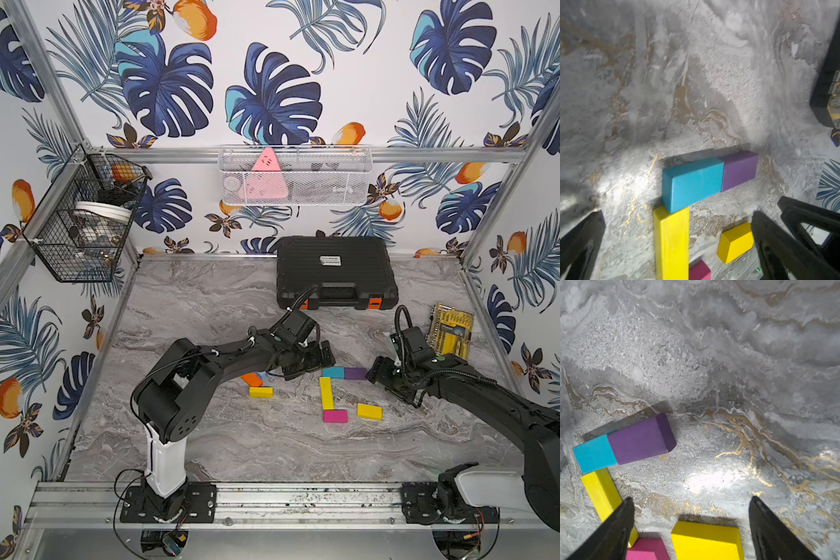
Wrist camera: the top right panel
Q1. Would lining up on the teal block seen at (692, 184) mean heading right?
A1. Yes.

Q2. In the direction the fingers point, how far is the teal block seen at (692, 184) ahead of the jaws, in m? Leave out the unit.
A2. 0.036

